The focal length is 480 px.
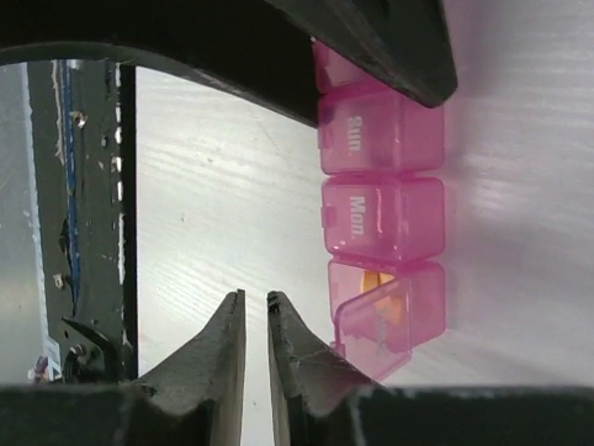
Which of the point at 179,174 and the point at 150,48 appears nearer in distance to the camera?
the point at 150,48

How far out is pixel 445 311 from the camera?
0.172 meters

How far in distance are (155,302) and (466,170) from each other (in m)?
0.200

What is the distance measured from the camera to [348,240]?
0.539 ft

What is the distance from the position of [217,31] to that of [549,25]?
94 millimetres

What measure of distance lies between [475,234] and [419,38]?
0.067 metres

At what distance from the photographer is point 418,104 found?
0.486ft

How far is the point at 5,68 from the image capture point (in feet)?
1.172

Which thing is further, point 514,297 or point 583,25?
point 514,297

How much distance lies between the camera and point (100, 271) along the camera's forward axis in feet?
1.049

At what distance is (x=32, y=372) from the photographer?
0.423 meters

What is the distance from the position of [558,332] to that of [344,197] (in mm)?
78

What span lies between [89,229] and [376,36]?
26.4cm

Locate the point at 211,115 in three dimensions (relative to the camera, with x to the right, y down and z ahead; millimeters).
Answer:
(-41, -52, 232)

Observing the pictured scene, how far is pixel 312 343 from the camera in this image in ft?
0.329

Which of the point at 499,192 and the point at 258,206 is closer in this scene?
the point at 499,192

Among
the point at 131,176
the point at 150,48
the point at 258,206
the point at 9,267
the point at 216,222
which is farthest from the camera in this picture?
the point at 9,267

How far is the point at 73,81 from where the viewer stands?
0.301 meters

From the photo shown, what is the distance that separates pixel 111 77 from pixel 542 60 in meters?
0.225

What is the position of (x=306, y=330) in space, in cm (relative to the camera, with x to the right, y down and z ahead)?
(0.2, 2.5, 10.9)

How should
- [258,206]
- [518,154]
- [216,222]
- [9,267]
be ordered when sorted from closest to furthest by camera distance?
[518,154]
[258,206]
[216,222]
[9,267]

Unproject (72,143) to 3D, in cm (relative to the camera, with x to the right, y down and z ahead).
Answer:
(-15.1, -5.3, 31.4)

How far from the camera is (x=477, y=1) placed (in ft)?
0.499
